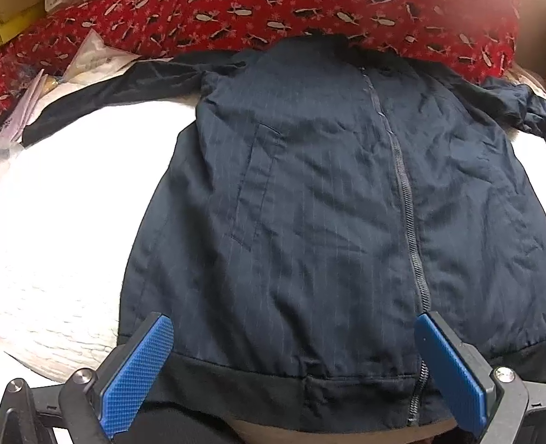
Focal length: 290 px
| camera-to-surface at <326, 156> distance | 10 inches. |
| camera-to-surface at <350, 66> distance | 15 inches. |
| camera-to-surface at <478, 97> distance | 14 inches. |
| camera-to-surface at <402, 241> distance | 8 inches. |
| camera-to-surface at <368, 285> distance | 7 inches. |
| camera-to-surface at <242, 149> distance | 10 inches. |
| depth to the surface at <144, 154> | 12 inches. |
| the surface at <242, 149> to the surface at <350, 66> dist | 10 inches. |
